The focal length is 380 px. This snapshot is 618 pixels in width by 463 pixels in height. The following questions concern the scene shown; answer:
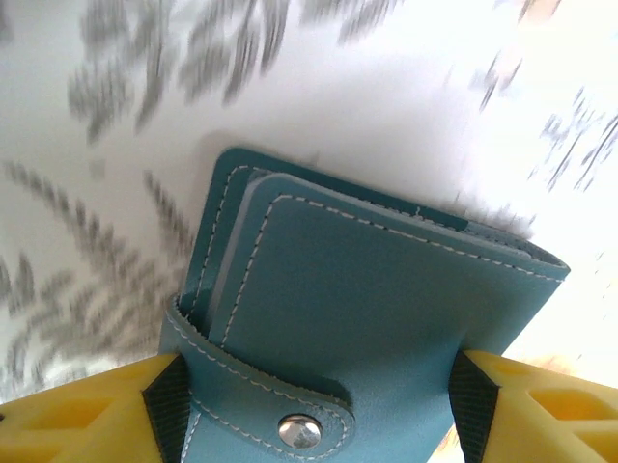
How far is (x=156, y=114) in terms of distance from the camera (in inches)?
2.95

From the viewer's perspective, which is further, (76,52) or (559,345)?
(559,345)

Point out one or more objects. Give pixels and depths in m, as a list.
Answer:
- card holder [367, 309]: 0.080 m

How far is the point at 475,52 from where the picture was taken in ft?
0.239

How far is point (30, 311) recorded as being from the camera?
0.307 ft

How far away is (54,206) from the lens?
82 millimetres

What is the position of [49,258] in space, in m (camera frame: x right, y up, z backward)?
(-0.062, -0.006, -0.088)

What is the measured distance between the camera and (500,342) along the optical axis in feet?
0.288

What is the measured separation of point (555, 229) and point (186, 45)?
0.304 feet

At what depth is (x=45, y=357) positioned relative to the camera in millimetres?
100

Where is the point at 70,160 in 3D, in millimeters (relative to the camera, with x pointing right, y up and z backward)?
(-51, 15, -78)

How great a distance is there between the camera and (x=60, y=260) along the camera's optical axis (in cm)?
8.8

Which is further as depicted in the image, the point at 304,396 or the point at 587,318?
the point at 587,318

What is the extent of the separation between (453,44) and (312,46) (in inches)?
1.08

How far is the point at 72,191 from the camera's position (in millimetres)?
81

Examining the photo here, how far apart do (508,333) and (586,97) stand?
0.054 m

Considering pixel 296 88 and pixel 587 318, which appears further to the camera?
pixel 587 318

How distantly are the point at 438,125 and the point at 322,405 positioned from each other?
6.6cm
